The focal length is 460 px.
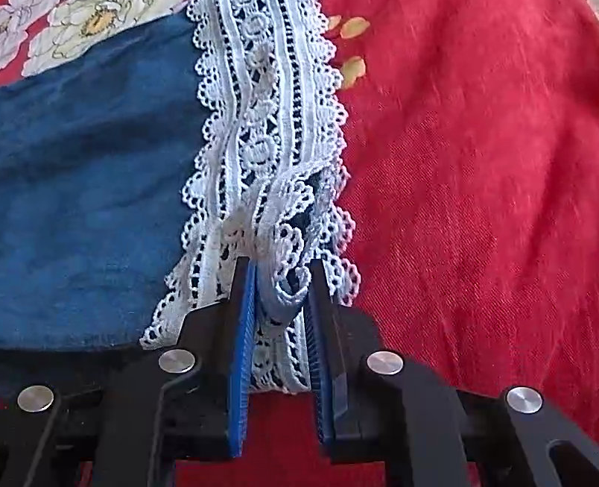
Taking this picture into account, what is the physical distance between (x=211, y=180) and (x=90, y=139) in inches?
3.71

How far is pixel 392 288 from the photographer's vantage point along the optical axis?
0.499ft

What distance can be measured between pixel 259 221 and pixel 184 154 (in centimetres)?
7.1

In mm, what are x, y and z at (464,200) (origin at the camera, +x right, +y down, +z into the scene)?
(58, -13, 153)

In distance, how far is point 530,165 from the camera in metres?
0.15

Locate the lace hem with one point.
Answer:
(260, 86)

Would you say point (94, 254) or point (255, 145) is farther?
point (94, 254)

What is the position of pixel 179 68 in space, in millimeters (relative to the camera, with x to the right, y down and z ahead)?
(-62, -88, 217)

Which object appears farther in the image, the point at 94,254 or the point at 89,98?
the point at 89,98

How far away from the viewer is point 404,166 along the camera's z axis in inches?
6.50

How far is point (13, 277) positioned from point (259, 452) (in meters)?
0.16

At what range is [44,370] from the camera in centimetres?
20.2

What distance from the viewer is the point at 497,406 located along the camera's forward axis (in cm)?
7.4

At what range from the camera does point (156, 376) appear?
75 mm

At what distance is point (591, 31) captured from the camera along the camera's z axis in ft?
0.55

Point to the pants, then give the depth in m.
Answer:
(37,185), 0.240 m

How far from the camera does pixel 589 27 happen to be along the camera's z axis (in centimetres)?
16.9

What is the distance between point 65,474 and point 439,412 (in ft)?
0.21
